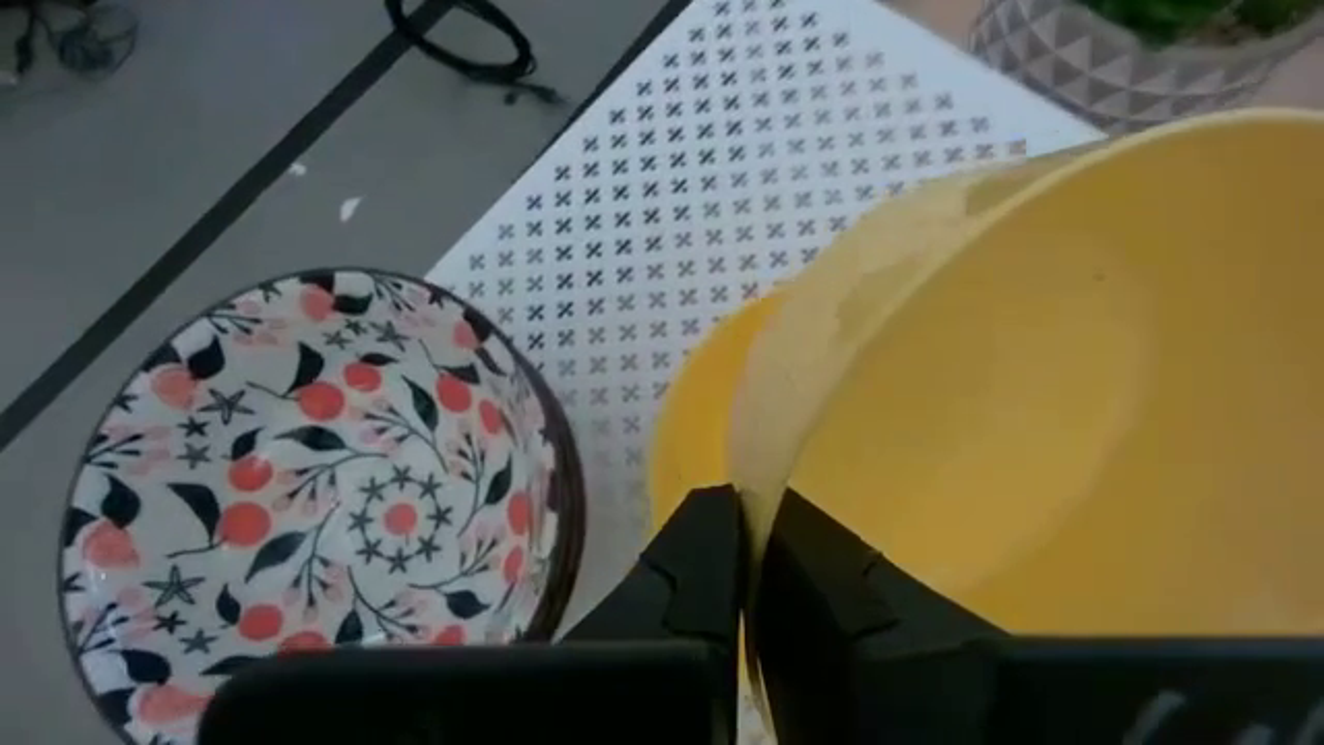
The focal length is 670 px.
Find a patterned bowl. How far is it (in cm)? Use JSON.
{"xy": [290, 497], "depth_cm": 19.4}
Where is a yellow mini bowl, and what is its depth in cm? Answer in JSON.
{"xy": [1056, 394], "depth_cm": 13.6}
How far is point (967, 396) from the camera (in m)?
0.135
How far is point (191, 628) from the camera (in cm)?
16.7
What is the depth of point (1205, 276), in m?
0.118
